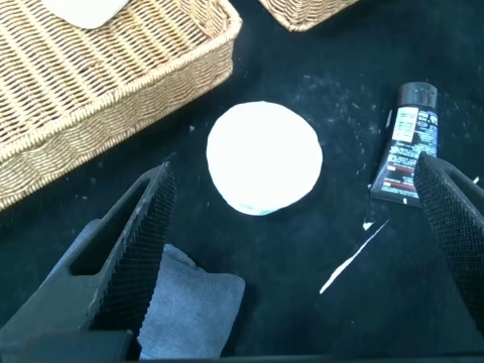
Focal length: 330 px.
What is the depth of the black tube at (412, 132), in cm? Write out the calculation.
True size ≈ 12.9 cm
Endpoints: (396, 201), (425, 82)
Apparent size = √((425 − 396)² + (201 − 82)²) = 122 px
Distance = focal length × true size ÷ apparent size = 330 × 12.9 ÷ 122 = 34.9 cm
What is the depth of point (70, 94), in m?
0.306
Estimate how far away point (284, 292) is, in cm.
28.9
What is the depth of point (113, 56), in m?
0.328
